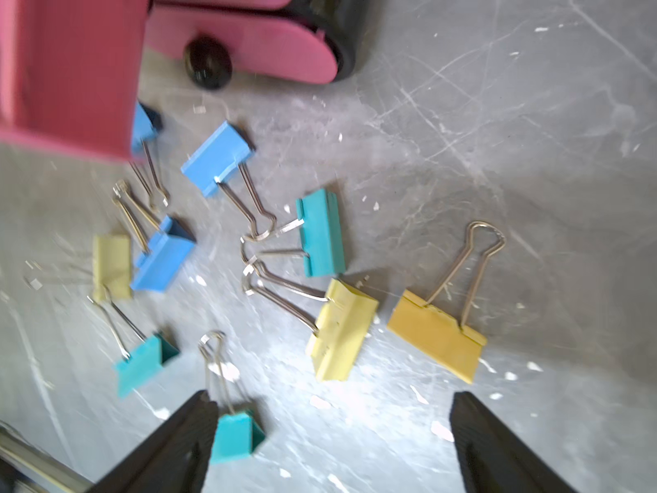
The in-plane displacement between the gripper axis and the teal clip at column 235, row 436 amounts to 6 cm to the left and 10 cm down.
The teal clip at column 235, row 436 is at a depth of 19 cm.
